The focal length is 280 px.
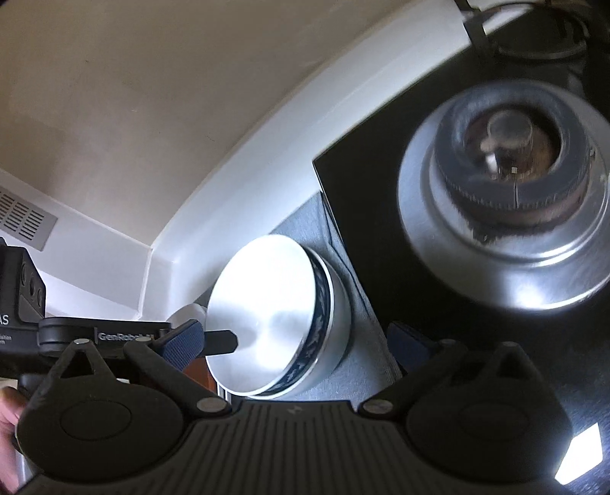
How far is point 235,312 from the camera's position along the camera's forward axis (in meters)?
0.20

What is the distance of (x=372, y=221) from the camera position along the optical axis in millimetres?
222

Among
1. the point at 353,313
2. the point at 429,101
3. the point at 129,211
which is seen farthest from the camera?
the point at 129,211

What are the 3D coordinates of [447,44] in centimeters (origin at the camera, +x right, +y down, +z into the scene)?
(18.2, -25.6, 23.6)

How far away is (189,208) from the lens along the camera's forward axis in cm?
44.2

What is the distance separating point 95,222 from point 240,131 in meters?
0.32

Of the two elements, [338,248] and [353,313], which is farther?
[338,248]

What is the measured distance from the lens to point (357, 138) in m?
0.28

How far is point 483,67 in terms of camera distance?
188 mm

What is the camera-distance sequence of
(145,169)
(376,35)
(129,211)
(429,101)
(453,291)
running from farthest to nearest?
(129,211) > (145,169) > (376,35) > (429,101) > (453,291)

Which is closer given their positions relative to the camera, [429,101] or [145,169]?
[429,101]

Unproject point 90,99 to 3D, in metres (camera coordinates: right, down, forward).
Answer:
(-0.284, -0.215, 0.269)

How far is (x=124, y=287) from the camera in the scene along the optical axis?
423 millimetres

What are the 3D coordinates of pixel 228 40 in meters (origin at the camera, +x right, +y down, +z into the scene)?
(-0.083, -0.261, 0.264)

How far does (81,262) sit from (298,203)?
374 mm

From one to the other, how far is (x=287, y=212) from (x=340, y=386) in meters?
0.20

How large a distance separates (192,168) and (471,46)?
41.8cm

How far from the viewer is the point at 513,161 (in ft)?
0.41

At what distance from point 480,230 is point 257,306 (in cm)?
15.3

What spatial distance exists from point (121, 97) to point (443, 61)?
1.327 ft

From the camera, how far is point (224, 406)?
56 mm

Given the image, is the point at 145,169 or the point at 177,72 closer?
the point at 177,72

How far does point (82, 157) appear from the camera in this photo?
1.083 ft
